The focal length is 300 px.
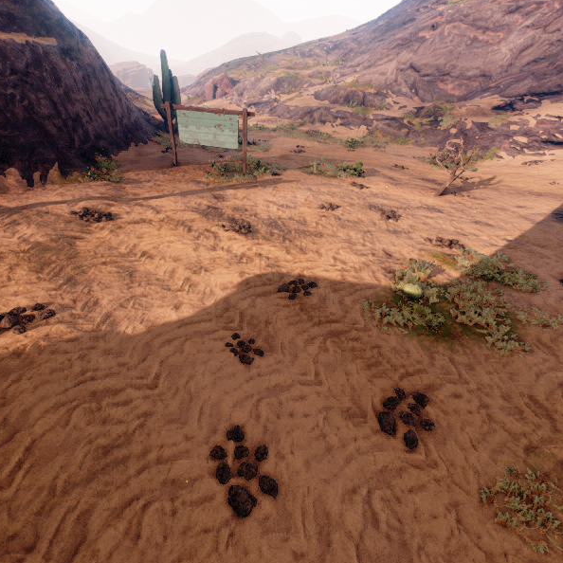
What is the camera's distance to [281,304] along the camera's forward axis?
16.5 feet

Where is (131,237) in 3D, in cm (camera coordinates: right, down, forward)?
(-333, -98, 666)

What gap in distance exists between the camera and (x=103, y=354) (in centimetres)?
391

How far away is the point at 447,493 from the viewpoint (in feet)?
9.48

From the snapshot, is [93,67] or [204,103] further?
[204,103]

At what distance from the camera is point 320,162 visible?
14.4 meters

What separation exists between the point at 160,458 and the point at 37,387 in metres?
1.79

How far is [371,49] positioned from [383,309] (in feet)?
118

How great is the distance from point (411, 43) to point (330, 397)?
33.4 m

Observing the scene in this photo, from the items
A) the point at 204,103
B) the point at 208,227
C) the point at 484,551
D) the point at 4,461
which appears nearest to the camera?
the point at 484,551

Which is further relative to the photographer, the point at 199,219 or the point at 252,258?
the point at 199,219

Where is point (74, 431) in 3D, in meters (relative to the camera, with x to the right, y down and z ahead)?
(-2.10, 1.52, 3.04)

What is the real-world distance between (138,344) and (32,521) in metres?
1.98

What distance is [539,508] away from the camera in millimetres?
2860

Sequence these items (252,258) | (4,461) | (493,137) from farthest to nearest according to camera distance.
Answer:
(493,137) → (252,258) → (4,461)

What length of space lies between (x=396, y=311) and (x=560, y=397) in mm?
2259

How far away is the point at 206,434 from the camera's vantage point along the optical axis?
3130 mm

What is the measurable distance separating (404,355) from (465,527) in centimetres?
201

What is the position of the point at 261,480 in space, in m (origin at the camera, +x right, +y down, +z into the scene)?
(-0.19, 1.81, 2.77)

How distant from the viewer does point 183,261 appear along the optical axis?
6.00 meters

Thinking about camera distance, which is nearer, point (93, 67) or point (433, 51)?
point (93, 67)

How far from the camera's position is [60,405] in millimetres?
3277

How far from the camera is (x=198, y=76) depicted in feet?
204
